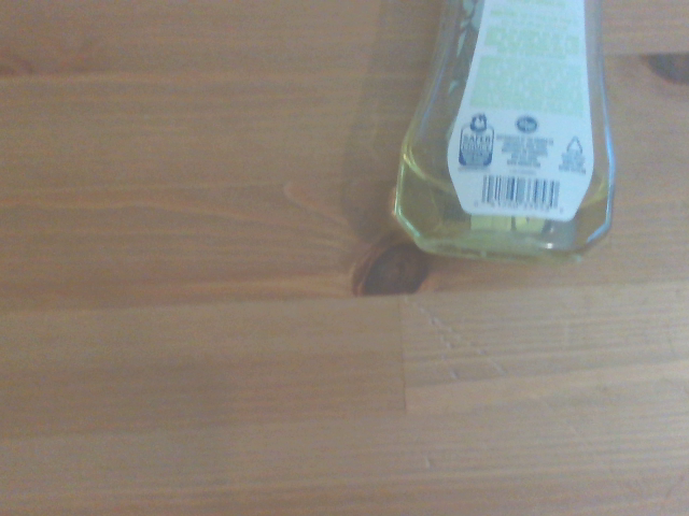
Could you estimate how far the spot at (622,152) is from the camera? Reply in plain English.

I'd say 10.1 inches.

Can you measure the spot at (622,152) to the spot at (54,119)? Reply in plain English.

My estimate is 8.6 inches.

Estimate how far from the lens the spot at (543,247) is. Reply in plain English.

9.1 inches, roughly.

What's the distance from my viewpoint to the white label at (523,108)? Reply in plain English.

It's 9.1 inches away.

